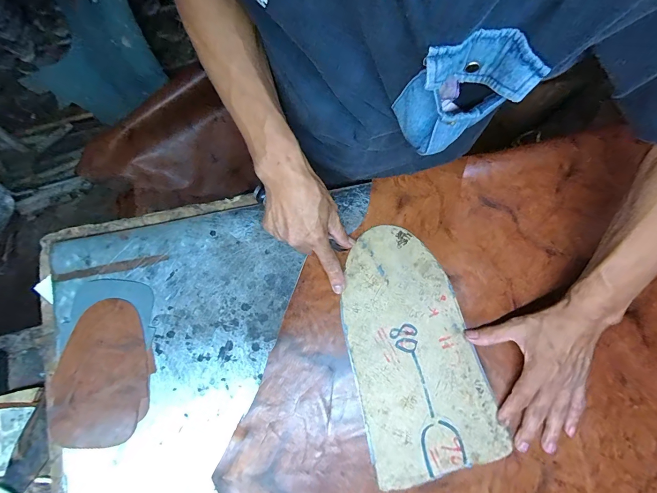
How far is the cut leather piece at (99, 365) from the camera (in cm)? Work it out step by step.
Endpoints: (108, 298), (93, 448)
Real size: about 18.0 cm
Size in pixels = sqrt((108 - 93)^2 + (448 - 298)^2) = 151 px
Focal length: about 320 px
Depth = focal length * real size / size in pixels = 320 * 18.0 / 151 = 38.1 cm
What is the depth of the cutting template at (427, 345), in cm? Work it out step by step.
Endpoints: (367, 229), (445, 475)
Real size: about 32.4 cm
Size in pixels = sqrt((445 - 367)^2 + (475 - 229)^2) = 258 px
Depth = focal length * real size / size in pixels = 320 * 32.4 / 258 = 40.2 cm
